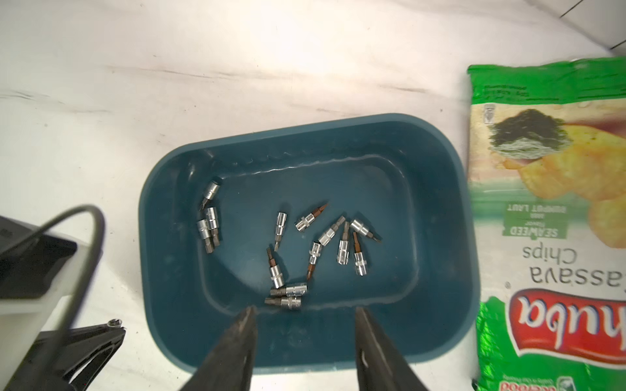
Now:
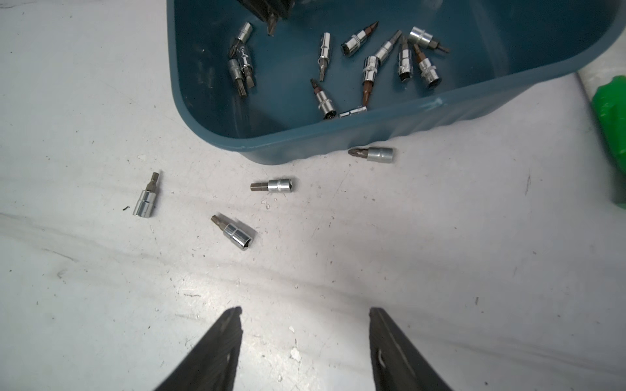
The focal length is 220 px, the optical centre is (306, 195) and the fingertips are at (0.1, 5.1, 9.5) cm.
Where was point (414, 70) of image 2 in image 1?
[351, 255]
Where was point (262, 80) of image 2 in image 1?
[227, 236]
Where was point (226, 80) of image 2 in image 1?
[195, 235]
